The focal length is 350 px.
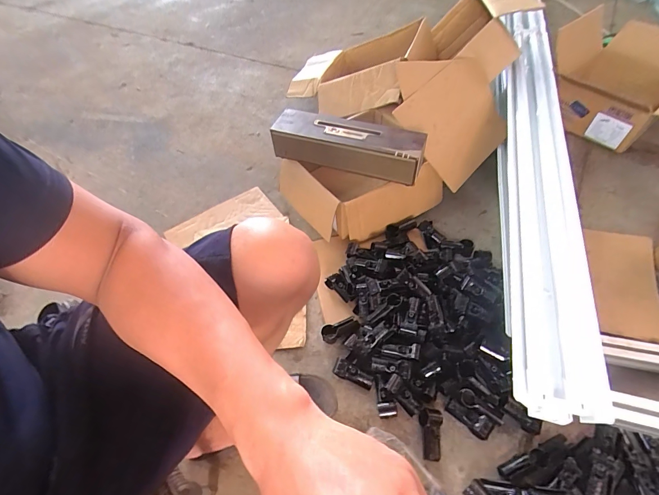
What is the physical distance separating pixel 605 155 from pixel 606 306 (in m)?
0.657

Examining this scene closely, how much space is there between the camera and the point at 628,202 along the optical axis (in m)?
1.008

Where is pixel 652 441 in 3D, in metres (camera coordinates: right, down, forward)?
(0.569, 0.341, 0.609)

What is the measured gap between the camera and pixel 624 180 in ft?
3.556

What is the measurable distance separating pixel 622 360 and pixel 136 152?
1.570 m

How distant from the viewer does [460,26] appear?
1.285 m

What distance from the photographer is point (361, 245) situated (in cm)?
87.7

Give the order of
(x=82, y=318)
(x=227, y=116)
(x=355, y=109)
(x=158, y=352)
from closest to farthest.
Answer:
(x=158, y=352) → (x=82, y=318) → (x=355, y=109) → (x=227, y=116)

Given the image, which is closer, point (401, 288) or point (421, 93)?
point (401, 288)

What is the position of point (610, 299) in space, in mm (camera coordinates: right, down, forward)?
(647, 120, 795)

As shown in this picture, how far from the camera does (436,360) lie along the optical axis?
2.185 ft

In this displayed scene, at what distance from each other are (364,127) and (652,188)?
931mm

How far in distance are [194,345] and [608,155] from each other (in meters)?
1.429

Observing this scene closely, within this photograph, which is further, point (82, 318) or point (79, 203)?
point (82, 318)

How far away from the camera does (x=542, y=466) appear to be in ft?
1.926

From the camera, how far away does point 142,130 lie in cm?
140.3

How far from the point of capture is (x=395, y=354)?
677 millimetres

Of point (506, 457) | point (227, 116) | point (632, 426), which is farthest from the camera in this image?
point (227, 116)

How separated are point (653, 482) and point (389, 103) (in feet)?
3.290

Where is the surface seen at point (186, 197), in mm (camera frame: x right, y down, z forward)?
(-461, -161, 1118)

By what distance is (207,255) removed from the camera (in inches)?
14.76

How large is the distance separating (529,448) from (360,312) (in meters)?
0.385

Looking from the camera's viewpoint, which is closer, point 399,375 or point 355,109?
point 399,375
